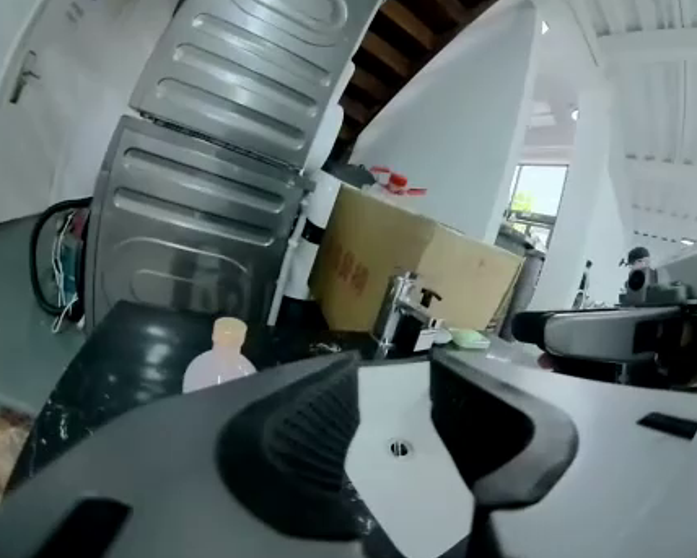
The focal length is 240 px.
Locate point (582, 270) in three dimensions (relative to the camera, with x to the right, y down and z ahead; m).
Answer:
(1.558, 0.013, 1.225)

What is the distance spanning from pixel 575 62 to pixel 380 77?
4.806 ft

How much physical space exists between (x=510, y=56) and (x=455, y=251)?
1279 mm

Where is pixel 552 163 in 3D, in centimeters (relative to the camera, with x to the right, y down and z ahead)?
(462.5, -251.9, 399.8)

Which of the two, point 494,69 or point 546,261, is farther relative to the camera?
point 546,261

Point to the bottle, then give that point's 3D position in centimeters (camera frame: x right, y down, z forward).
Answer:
(219, 360), at (-12.4, 8.0, 23.2)

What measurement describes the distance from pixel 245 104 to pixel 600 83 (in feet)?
7.404

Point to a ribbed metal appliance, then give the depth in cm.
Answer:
(232, 137), 51.6 cm

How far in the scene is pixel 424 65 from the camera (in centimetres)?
125.1

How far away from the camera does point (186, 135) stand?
474 mm

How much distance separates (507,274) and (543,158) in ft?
18.893

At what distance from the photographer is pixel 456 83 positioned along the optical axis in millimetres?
1137

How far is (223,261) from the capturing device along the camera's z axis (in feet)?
2.041

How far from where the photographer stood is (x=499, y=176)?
0.896m

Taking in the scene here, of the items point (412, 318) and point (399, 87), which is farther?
point (399, 87)

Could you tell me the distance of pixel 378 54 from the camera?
4.014 ft

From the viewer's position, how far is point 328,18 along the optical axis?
452mm

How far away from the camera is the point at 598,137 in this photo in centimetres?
97.5

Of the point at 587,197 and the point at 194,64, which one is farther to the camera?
the point at 587,197
